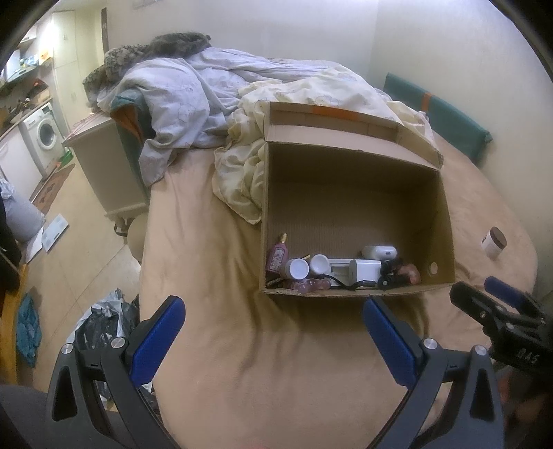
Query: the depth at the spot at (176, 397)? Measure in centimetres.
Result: Around 18.6 centimetres.
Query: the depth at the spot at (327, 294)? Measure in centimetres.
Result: Somewhere near 21.4 centimetres.
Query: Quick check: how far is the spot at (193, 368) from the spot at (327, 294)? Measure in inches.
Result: Roughly 7.4 inches in a straight line.
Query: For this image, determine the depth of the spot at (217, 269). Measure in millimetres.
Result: Maybe 307 millimetres.
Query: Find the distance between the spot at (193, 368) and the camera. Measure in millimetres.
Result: The spot at (193, 368) sits about 215 millimetres away.
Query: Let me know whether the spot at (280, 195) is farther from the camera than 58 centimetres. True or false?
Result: False.
